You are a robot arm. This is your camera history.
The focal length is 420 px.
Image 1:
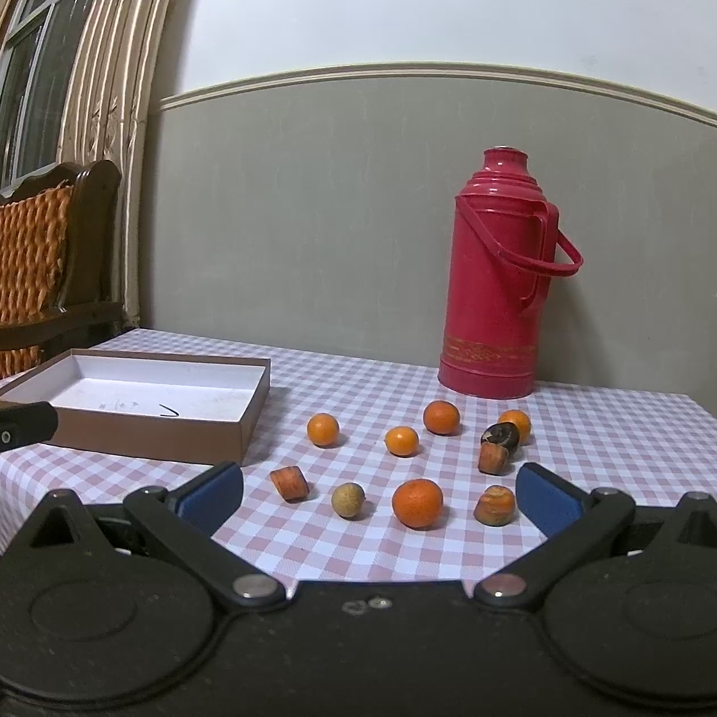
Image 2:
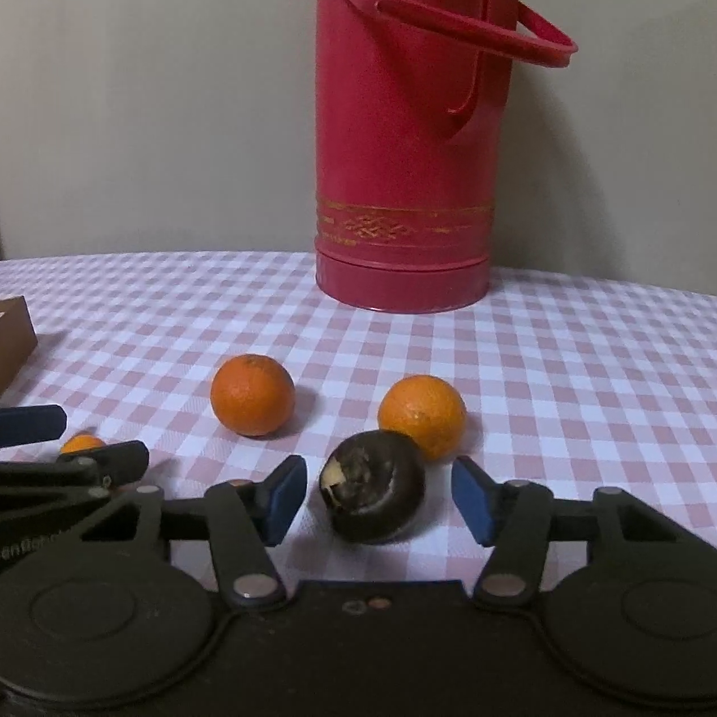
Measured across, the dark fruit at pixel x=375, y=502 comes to 38 mm.
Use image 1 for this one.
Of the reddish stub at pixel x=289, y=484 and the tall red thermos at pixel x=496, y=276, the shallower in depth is the reddish stub.
